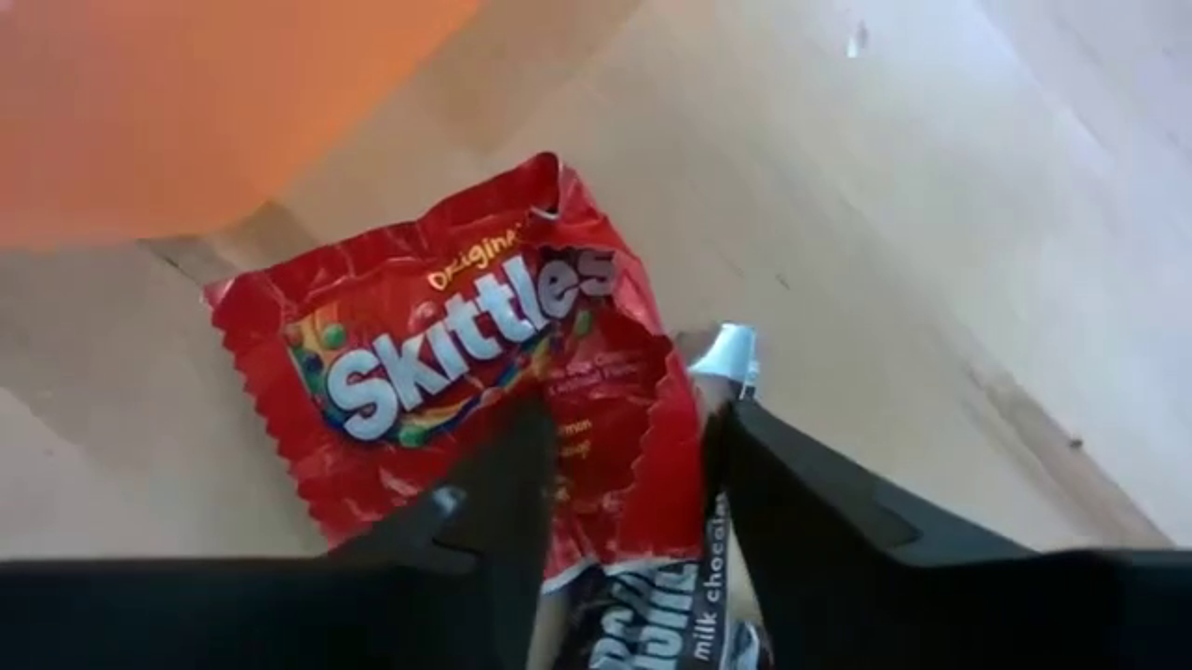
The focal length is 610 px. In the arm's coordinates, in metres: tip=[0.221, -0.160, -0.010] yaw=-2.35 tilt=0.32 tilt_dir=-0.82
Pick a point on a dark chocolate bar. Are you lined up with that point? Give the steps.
Dark chocolate bar: at (652, 600)
Where the gripper would land: (650, 433)
Gap right in the picture ≈ -0.001 m
Gap up in the picture ≈ -0.028 m
Picture right, in the arm's axes = (cos(yaw), sin(yaw)) = (cos(-2.35), sin(-2.35)) = (-0.703, -0.711)
Picture up, in the arm's axes = (-sin(yaw), cos(yaw)) = (0.711, -0.703)
Move = gap right × picture right + gap up × picture up = -0.001 × (-0.703, -0.711) + (-0.028) × (0.711, -0.703) = (-0.019, 0.020) m
New position = tip + move = (0.221, -0.160) + (-0.019, 0.020) = (0.202, -0.140) m
Length of the move = √((-0.019)² + 0.020²) = 0.028 m
Lined up (within 0.02 m)? 0.028 ≥ 0.02, so no
